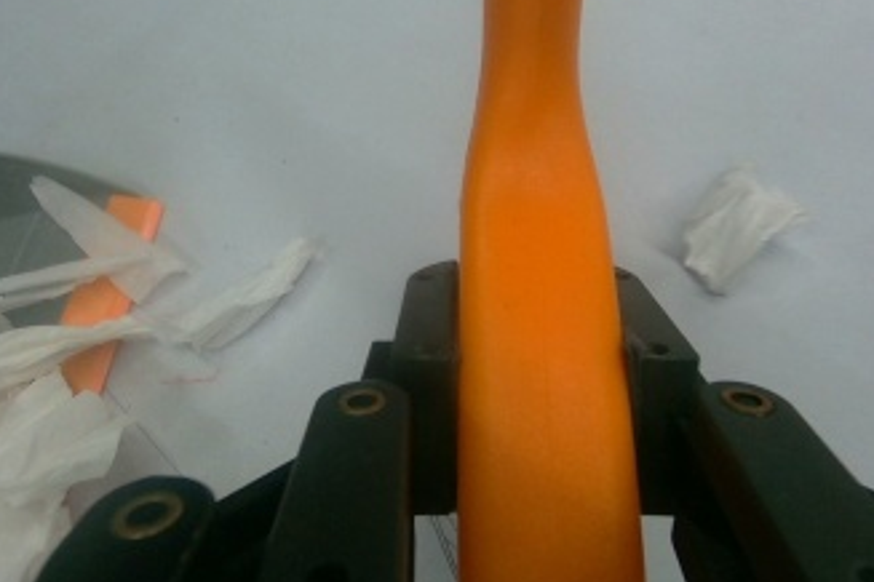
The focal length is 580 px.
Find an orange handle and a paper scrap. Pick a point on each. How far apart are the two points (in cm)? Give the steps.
Orange handle: pixel (549, 471), depth ≈ 7.2 cm
Paper scrap: pixel (744, 212), depth ≈ 17.6 cm
Difference across the image ≈ 8.6 cm
Depth difference = 17.6 − 7.2 = 10.4 cm
Distance = √(difference across the image² + depth difference²) = √(8.6² + 10.4²) = 13.5 cm
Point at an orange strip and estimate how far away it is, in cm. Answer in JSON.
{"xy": [100, 303], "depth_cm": 18.0}
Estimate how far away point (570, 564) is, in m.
0.067
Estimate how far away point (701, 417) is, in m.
0.071
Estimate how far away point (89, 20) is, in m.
0.251
